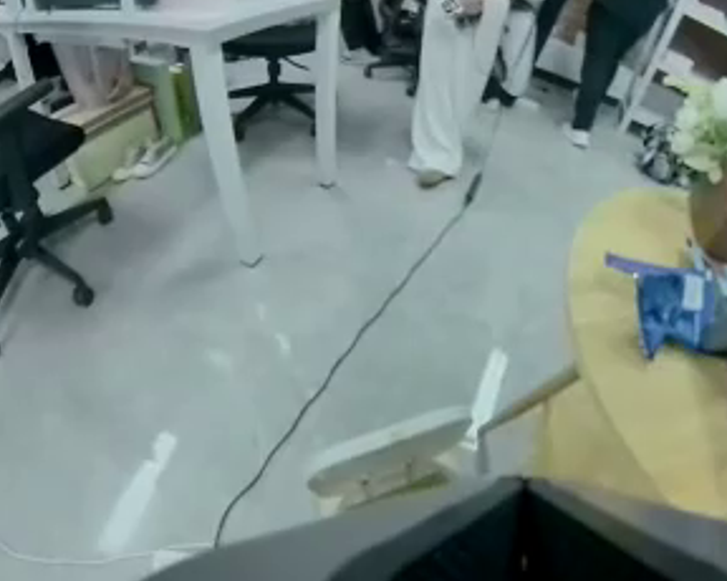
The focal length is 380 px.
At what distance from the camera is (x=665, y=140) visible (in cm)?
167.8

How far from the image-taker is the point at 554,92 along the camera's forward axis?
8.609ft

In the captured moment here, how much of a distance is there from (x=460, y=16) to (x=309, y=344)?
1264 mm

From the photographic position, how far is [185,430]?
3.203ft

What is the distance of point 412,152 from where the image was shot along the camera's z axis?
5.495 ft

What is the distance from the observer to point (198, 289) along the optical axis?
1.27 metres

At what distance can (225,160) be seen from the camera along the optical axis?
104.1 cm

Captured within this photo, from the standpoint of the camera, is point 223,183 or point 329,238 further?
point 329,238

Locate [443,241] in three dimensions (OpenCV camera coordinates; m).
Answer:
(0.289, -0.187, 1.408)

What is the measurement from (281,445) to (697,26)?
3.55 metres

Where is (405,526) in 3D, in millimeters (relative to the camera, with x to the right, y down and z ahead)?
(6, 54, 80)

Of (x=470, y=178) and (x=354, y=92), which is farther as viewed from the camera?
(x=354, y=92)

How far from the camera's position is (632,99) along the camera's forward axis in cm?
222.5

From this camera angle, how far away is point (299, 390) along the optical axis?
1039mm

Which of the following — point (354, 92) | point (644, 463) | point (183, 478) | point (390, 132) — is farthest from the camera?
point (354, 92)

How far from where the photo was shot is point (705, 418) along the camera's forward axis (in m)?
0.23

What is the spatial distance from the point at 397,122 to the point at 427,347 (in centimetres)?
140.8

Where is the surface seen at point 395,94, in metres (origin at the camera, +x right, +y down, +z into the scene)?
(0.135, -1.213, 2.264)

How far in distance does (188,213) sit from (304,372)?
2.750 feet

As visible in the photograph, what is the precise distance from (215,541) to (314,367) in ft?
1.61

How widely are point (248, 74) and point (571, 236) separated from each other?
2201 millimetres

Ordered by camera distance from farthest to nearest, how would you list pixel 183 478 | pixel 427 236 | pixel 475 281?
pixel 427 236, pixel 475 281, pixel 183 478

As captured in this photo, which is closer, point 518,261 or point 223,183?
point 223,183
